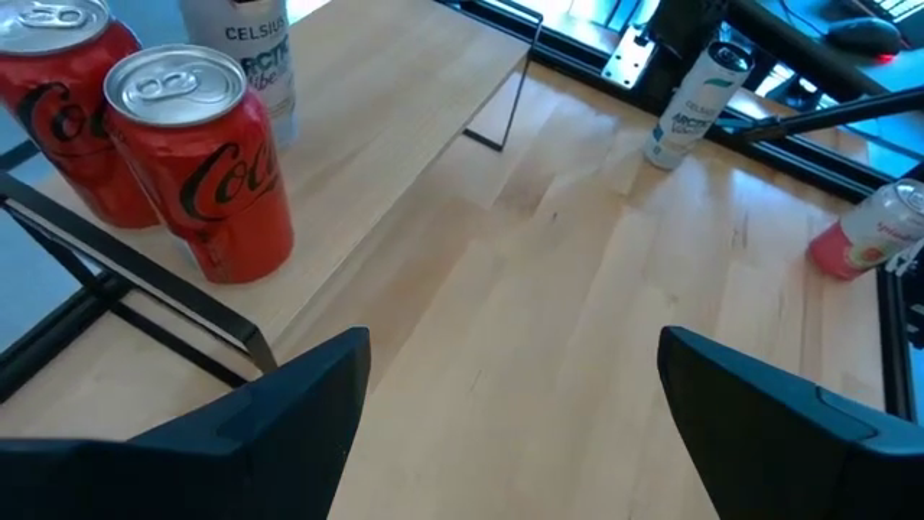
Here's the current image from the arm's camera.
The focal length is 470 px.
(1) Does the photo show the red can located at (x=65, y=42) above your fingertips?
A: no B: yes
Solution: B: yes
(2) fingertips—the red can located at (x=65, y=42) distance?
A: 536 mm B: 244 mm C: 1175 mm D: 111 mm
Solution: B: 244 mm
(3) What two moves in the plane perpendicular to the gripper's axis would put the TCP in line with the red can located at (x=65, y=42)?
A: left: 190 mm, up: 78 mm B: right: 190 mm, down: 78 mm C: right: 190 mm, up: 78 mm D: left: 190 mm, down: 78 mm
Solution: A: left: 190 mm, up: 78 mm
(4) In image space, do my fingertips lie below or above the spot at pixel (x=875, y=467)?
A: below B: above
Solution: B: above
